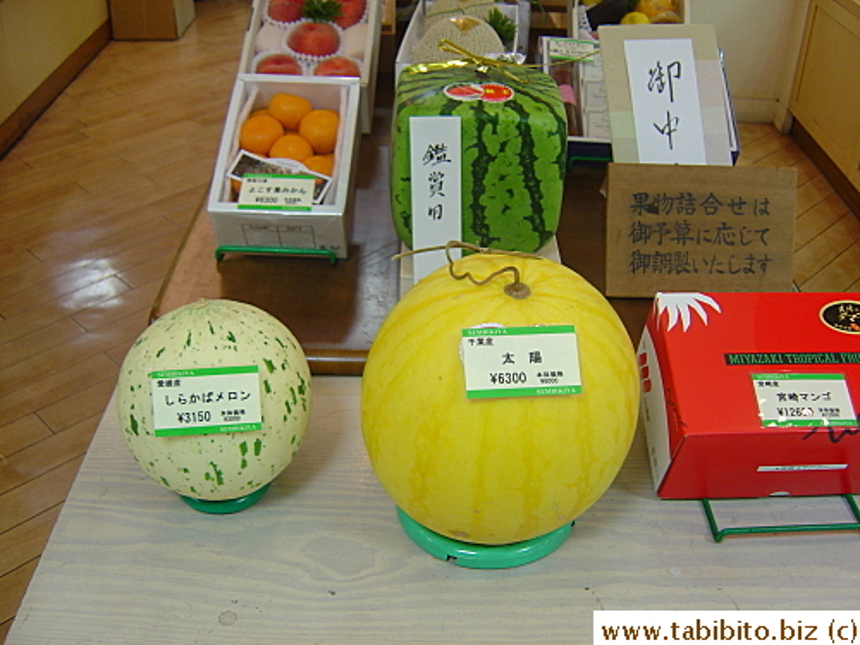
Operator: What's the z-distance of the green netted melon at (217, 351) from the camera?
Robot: The estimated depth of the green netted melon at (217, 351) from the camera is 1.021 metres.
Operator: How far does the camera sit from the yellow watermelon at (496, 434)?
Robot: From the lens, the yellow watermelon at (496, 434) is about 0.942 metres away.
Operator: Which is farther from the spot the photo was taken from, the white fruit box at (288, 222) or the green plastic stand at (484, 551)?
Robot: Given the white fruit box at (288, 222) and the green plastic stand at (484, 551), the farther one from the lens is the white fruit box.
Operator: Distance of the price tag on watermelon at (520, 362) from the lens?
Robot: The picture puts the price tag on watermelon at (520, 362) at a depth of 0.944 metres.
